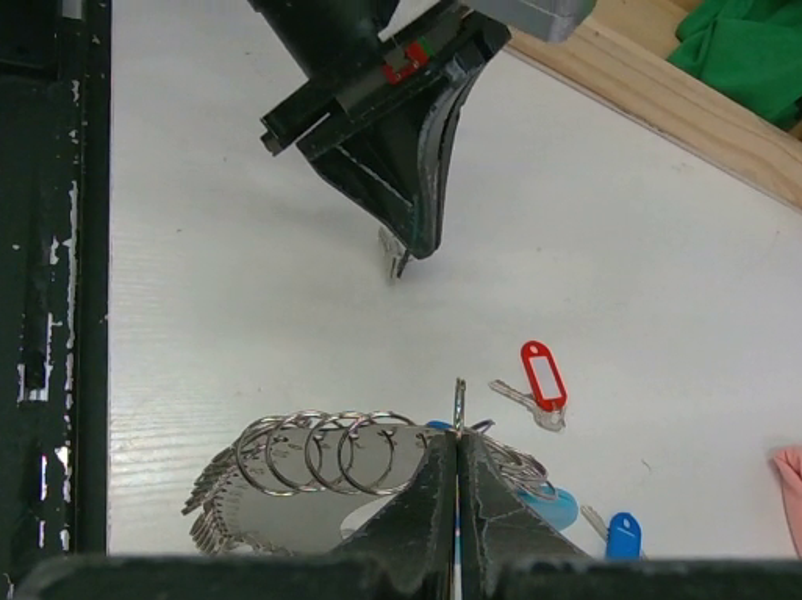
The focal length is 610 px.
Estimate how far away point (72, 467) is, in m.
0.264
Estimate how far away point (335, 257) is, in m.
0.361
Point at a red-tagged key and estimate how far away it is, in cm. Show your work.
Position in the image: (538, 360)
Opposite edges: (532, 341), (554, 409)
Size in the image = √((554 - 532)² + (409 - 341)²) = 71 px
Actual size ≈ 4.8 cm
Depth = focal length × actual size / size in the image = 610 × 4.8 / 71 = 41.2 cm
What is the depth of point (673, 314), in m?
0.464
